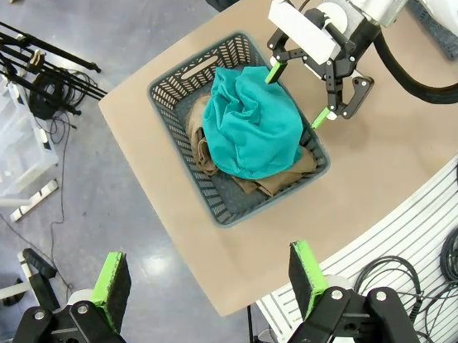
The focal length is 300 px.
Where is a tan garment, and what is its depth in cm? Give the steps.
Location: (193, 121)
Edges: (196, 99), (204, 172)
Apparent size = √((204 - 196)² + (172 - 99)²) = 73 px
True size ≈ 14.1 cm
Depth = focal length · true size / apparent size = 300 · 14.1 / 73 = 57.9 cm
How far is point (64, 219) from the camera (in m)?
1.729
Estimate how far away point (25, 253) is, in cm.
172.4
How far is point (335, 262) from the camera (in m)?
0.677
